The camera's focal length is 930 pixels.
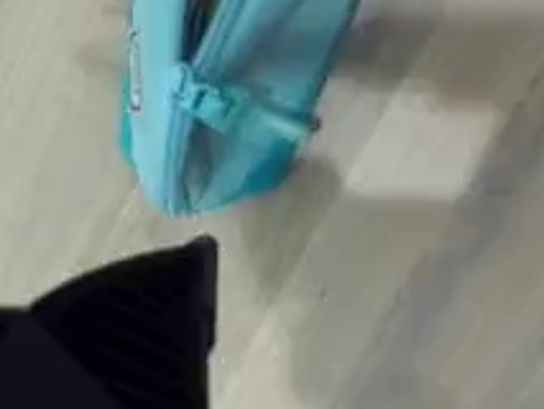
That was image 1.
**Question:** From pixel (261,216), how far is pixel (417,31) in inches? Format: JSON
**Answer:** {"result_in": 4.1}

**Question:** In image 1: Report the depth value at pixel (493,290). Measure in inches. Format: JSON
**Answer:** {"result_in": 16.0}

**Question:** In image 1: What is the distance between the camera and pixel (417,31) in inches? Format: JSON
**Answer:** {"result_in": 15.8}

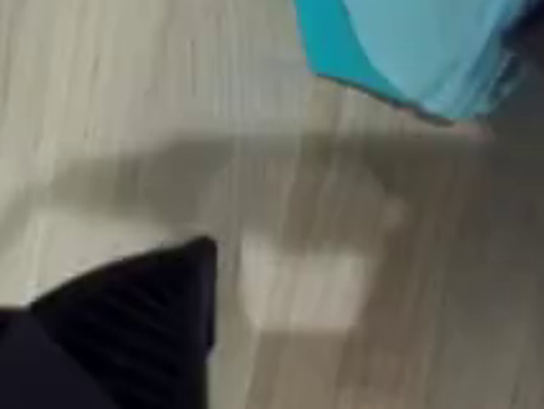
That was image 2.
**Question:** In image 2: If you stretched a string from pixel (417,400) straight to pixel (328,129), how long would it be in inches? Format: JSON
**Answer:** {"result_in": 3.2}

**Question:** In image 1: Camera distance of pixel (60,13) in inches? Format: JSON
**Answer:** {"result_in": 16.9}

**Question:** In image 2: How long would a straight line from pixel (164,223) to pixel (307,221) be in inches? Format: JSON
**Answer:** {"result_in": 1.7}

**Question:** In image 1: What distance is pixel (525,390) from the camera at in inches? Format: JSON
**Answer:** {"result_in": 16.1}

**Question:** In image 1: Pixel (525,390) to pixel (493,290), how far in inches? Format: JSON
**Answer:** {"result_in": 1.8}

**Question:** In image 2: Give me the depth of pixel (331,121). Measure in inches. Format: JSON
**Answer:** {"result_in": 10.7}

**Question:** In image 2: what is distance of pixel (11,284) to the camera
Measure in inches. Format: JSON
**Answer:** {"result_in": 11.0}

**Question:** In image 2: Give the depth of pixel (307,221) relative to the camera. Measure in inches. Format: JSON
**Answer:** {"result_in": 10.7}

